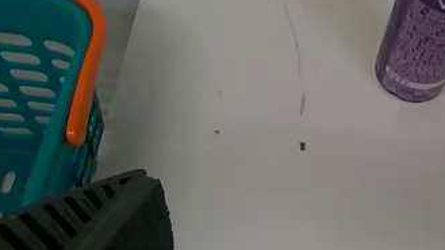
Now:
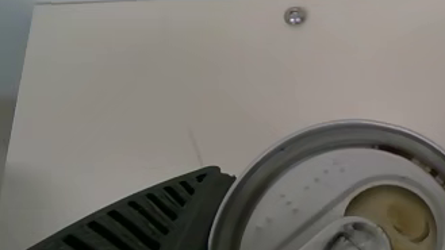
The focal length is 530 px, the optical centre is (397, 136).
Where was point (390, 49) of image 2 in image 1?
out of view
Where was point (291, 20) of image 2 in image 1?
out of view
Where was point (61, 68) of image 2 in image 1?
out of view
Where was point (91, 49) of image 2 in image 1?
out of view
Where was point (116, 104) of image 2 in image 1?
out of view
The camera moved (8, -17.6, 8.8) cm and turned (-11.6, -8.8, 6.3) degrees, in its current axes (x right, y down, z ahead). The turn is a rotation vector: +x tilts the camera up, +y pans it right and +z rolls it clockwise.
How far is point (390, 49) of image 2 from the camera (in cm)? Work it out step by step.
Same point in image 1: out of view, so can't triangulate
Depth by eye ~ 33.5 cm
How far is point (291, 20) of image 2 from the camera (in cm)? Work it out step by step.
Same point in image 1: out of view, so can't triangulate
Depth by eye ~ 33.7 cm
